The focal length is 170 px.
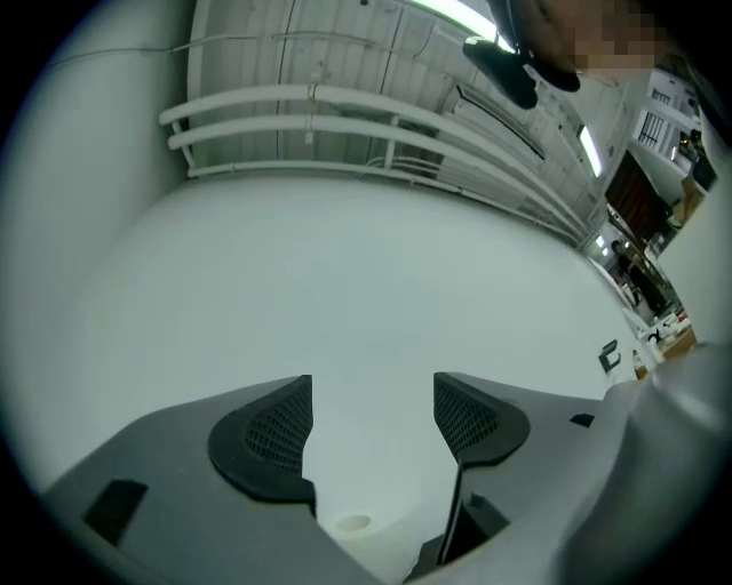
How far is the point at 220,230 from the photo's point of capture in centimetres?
45.1

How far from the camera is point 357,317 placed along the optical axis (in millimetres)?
339

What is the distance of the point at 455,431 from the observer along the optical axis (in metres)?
0.063

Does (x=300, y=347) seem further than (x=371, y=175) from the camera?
No

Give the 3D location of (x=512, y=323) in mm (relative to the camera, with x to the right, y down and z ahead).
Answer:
(415, 91, 402)

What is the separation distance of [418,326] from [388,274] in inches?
6.08

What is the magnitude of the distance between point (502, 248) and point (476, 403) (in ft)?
3.176

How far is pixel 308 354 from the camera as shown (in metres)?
0.272

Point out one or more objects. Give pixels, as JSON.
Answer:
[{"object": "toilet paper roll", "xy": [370, 505]}]

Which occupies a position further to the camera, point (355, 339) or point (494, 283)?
point (494, 283)

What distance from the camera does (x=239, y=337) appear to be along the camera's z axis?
0.867 ft

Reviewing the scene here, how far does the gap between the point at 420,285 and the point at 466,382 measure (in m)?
0.383

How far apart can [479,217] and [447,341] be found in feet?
3.422

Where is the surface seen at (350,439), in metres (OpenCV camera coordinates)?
(-0.023, 0.209, 0.201)

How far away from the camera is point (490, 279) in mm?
521

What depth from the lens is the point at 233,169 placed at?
754 millimetres

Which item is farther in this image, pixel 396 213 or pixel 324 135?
pixel 324 135

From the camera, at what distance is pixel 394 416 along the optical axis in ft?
0.754
